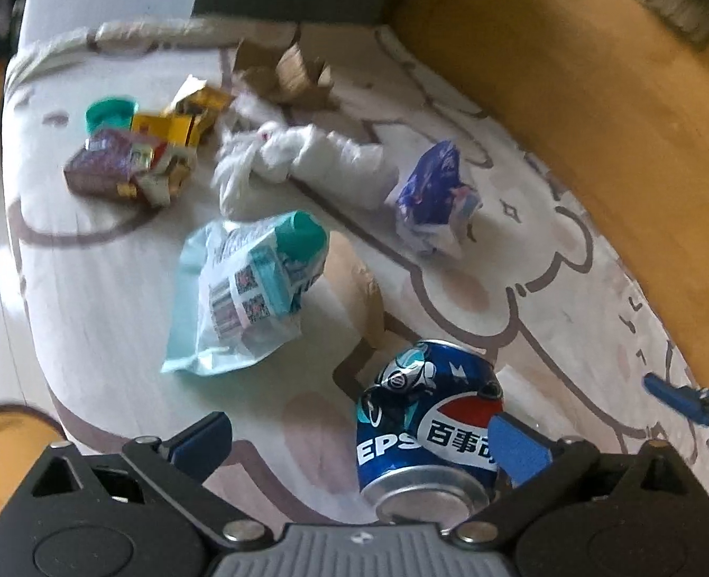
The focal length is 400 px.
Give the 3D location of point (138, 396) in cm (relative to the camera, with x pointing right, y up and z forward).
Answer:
(-11.1, -5.3, 17.5)

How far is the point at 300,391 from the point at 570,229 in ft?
1.400

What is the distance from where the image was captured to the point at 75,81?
11.15 inches

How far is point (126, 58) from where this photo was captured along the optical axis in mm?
332

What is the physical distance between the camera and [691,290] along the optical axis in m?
0.397

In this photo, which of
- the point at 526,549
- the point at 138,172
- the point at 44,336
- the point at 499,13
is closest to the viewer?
the point at 526,549

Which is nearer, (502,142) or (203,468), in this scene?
(203,468)

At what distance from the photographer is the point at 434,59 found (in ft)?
1.878

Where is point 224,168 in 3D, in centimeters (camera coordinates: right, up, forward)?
(-9.2, 8.7, 26.3)

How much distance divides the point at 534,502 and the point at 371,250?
25.2 centimetres

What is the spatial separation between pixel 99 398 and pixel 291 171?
0.199 meters

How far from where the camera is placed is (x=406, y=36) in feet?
1.926

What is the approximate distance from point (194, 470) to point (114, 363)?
110 mm

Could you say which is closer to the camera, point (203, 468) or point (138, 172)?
point (203, 468)

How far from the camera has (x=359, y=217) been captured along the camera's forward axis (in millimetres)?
319

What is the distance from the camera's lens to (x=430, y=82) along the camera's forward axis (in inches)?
22.22

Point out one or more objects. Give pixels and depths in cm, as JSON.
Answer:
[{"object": "dented blue Pepsi can", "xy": [428, 425], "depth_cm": 20.2}, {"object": "small green tub", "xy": [111, 115], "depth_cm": 27.4}, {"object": "wooden floor", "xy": [626, 123], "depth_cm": 40.1}]

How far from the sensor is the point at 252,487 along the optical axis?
173 millimetres
